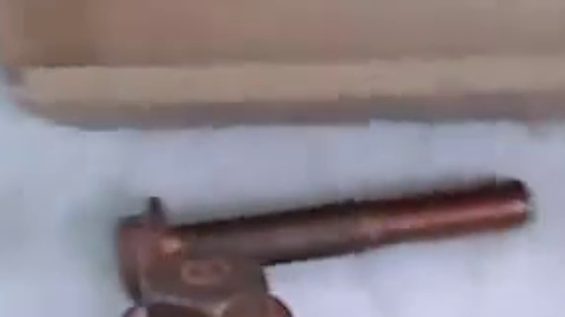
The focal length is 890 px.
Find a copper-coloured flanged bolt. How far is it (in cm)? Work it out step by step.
Pixel: (343, 229)
Endpoints: (118, 250), (516, 181)
Apparent size = √((516 − 118)² + (250 − 181)²) = 404 px
Real size ≈ 7.6 cm
Distance = focal length × real size / apparent size = 890 × 7.6 / 404 = 16.7 cm
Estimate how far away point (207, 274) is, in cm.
10.9
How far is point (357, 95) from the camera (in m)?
0.13
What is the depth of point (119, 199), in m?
0.18
